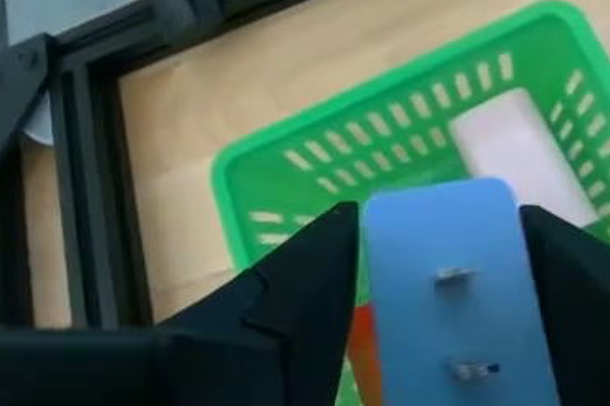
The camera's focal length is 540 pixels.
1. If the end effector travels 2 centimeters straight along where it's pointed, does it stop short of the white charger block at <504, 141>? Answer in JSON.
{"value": true}
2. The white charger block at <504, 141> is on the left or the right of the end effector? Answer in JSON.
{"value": "right"}
